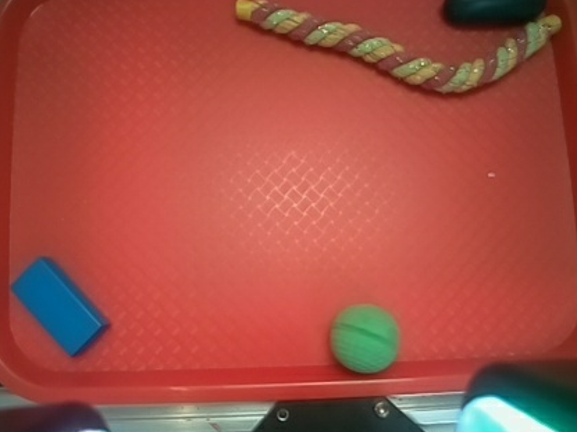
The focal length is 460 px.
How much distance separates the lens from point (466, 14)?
31.8 centimetres

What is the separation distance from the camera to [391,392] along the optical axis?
26.9cm

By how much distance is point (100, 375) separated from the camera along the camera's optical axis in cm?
28.3

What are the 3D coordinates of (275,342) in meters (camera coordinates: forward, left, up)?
(0.288, 0.008, -0.080)

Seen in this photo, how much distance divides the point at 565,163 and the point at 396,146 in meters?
0.12

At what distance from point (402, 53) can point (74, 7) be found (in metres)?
0.23

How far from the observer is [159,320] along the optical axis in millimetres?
292

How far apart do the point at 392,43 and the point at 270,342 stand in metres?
0.22

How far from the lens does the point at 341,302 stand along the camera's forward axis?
293 mm

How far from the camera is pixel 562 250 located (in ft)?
0.98

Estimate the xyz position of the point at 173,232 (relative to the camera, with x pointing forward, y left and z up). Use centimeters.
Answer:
(30.4, 7.6, -1.1)

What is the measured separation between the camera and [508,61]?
0.32m

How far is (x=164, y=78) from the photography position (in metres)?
0.33

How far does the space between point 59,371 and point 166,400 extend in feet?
0.25

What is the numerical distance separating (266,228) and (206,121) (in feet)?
0.28

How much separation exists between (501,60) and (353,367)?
22.9cm

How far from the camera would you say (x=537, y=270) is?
11.64 inches

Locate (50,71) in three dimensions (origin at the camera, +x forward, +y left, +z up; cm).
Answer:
(32.7, 16.7, 10.2)
